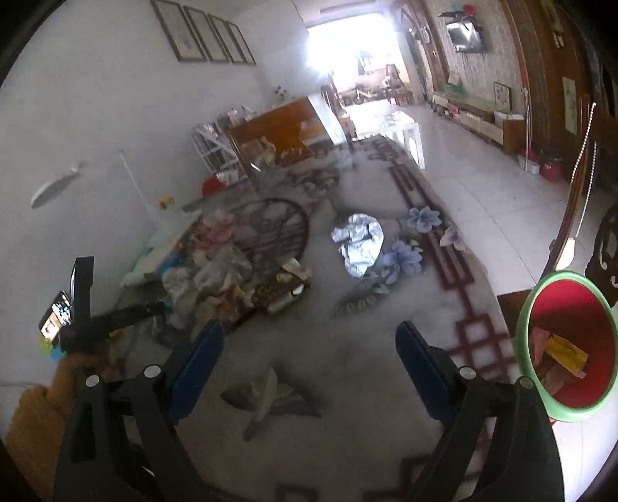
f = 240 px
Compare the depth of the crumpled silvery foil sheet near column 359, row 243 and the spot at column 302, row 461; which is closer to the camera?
spot at column 302, row 461

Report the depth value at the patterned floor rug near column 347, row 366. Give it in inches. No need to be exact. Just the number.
9

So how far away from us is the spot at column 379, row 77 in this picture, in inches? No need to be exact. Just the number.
143

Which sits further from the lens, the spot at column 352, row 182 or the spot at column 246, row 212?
spot at column 246, row 212

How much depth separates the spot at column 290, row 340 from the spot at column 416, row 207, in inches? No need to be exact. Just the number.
3

